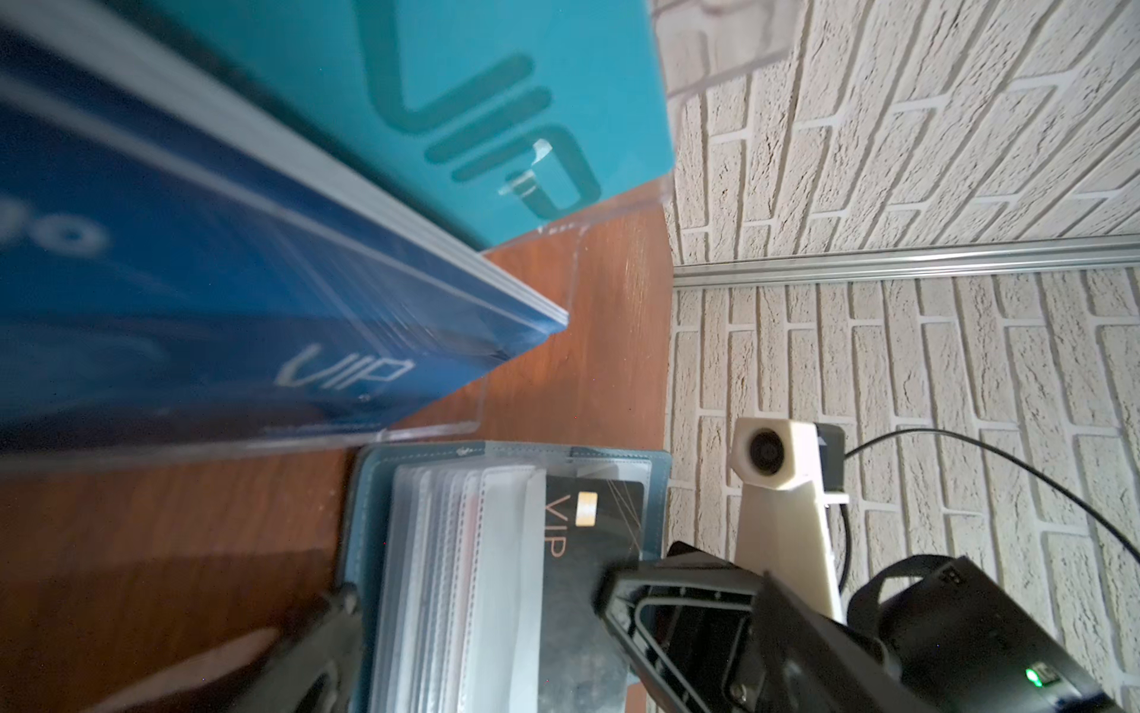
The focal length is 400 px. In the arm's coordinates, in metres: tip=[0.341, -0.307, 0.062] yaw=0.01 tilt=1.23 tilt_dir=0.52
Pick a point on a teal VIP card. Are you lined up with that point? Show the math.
Teal VIP card: pixel (493, 107)
Going straight down, the gripper lands at: (470, 585)
Gap right in the image ≈ -0.040 m, ignoring height (the point only appears right of the landing spot because of the viewpoint)
Gap up in the image ≈ 0.084 m
Image right, in the arm's axes = (cos(yaw), sin(yaw)) = (cos(0.01), sin(0.01)) = (1.000, 0.010)
Image up, in the arm's axes = (-sin(yaw), cos(yaw)) = (-0.010, 1.000)
Move = gap right · image right + gap up · image up = -0.040 · (1.000, 0.010) + 0.084 · (-0.010, 1.000) = (-0.041, 0.084) m
New position = tip + move = (0.341, -0.307) + (-0.041, 0.084) = (0.300, -0.223) m
Distance to move = √((-0.041)² + 0.084²) = 0.093 m
Lined up (within 0.02 m)? 0.093 ≥ 0.02, so no
